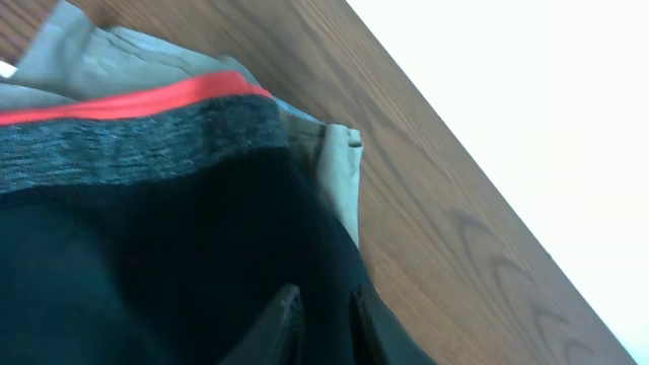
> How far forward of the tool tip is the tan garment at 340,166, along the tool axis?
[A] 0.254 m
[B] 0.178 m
[B] 0.178 m
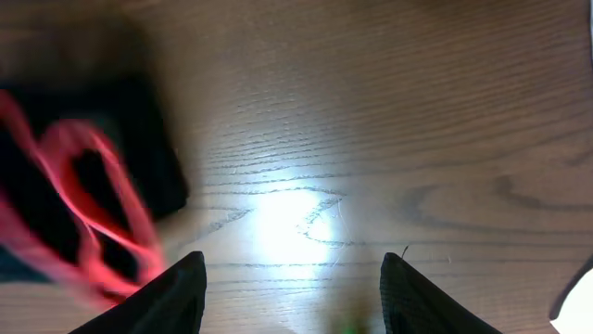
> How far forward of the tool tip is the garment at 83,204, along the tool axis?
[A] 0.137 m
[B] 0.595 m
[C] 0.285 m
[A] 0.137 m
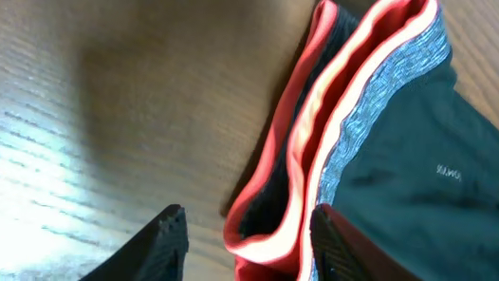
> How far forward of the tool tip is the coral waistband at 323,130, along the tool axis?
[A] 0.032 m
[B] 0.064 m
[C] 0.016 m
[B] 0.064 m
